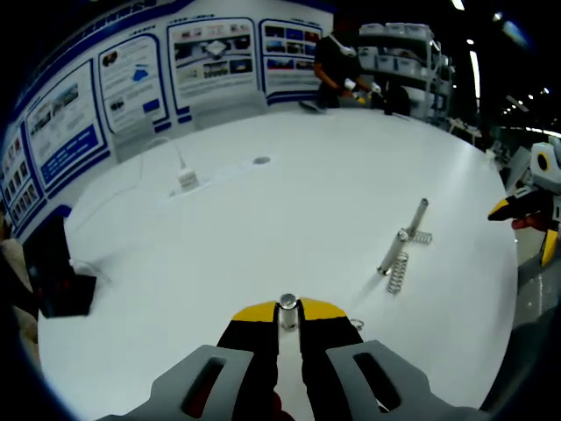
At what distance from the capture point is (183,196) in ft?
1.063

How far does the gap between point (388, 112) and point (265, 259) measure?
4.893ft

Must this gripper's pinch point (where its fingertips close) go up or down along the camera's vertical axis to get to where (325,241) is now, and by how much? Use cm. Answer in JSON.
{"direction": "up", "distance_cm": 2.6}

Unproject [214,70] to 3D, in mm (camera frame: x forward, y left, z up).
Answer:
(1404, 718, 1499)

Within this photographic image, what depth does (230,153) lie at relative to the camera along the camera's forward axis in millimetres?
473

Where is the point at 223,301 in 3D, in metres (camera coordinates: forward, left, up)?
(0.169, 0.062, -0.088)

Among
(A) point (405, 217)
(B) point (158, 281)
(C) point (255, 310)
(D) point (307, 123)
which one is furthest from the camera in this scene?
(D) point (307, 123)

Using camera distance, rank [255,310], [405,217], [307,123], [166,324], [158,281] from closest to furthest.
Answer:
[255,310]
[166,324]
[158,281]
[405,217]
[307,123]

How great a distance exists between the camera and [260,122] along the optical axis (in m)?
0.777

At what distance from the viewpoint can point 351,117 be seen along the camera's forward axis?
33.49 inches

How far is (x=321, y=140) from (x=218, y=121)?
59.8 cm

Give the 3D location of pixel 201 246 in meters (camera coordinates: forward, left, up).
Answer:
(0.227, 0.109, -0.041)

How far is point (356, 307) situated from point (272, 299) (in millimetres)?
84

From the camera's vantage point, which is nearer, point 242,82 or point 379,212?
point 379,212

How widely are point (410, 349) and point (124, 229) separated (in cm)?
45.9

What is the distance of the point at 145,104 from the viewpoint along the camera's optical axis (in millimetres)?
1212

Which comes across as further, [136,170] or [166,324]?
[136,170]

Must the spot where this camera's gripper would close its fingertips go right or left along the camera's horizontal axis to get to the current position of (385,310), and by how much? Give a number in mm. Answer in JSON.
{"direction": "right", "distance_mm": 98}

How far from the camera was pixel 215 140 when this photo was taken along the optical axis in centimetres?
59.9

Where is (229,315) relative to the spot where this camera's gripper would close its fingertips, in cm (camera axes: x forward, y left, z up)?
(4.2, 5.6, -3.9)

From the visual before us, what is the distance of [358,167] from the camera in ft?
1.237

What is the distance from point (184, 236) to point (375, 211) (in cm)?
28.8

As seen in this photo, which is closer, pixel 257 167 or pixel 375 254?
pixel 375 254

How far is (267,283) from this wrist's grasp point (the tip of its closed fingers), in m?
0.073

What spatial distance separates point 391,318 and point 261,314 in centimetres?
13.8

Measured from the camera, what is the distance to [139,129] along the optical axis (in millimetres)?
1183

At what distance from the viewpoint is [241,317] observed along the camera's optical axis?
8.4 centimetres
